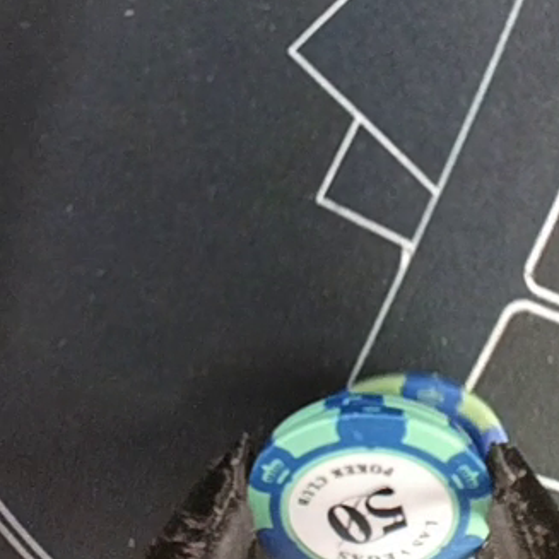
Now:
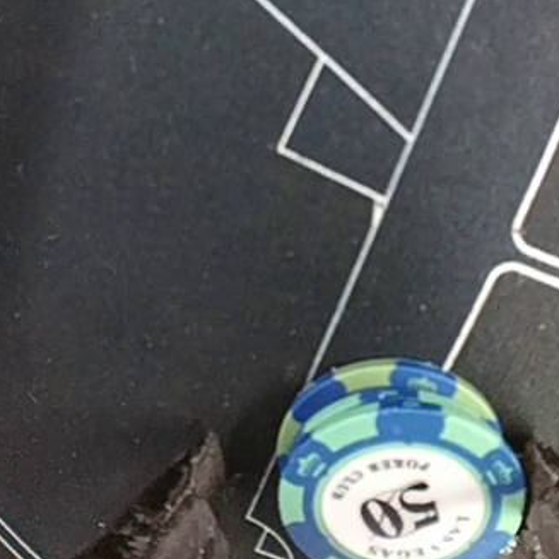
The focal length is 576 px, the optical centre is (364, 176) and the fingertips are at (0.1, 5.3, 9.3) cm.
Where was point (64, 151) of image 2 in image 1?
[113, 195]
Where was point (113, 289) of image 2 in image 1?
[158, 322]
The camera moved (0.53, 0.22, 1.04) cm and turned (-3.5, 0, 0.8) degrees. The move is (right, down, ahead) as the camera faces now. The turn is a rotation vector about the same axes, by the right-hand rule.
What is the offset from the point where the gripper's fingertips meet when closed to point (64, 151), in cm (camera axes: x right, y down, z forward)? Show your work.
Same point in image 1: (113, 195)
Lens distortion: too large to triangulate
Estimated depth ≈ 9.0 cm
Right of the camera ≈ -5.2 cm
Down from the camera ≈ -0.4 cm
From the fingertips = (right, down, depth) - fingertips = (-5.2, -0.4, 9.0) - (0.1, 5.3, 9.3) = (-5.3, -5.7, -0.3) cm
Is that point where the fingertips would close? no
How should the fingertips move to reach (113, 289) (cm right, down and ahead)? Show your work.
Same point in image 1: (158, 322)
Lens distortion: too large to triangulate
Estimated depth ≈ 9.3 cm
Right of the camera ≈ -4.4 cm
Down from the camera ≈ 2.0 cm
From the fingertips = (right, down, depth) - fingertips = (-4.4, 2.0, 9.3) - (0.1, 5.3, 9.3) = (-4.5, -3.3, 0.0) cm
Is that point where the fingertips would close? no
